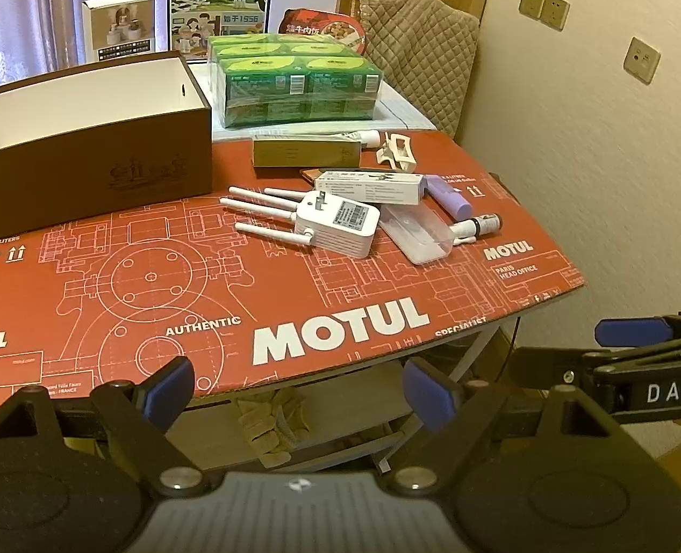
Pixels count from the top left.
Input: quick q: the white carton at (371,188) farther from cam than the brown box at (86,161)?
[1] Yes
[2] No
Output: [1] Yes
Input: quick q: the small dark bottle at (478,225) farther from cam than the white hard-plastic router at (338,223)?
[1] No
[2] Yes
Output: [2] Yes
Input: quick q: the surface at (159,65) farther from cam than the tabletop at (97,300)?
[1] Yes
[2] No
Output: [1] Yes
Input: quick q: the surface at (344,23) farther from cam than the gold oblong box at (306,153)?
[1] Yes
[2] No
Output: [1] Yes
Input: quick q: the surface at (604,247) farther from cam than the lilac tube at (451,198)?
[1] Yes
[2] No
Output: [1] Yes
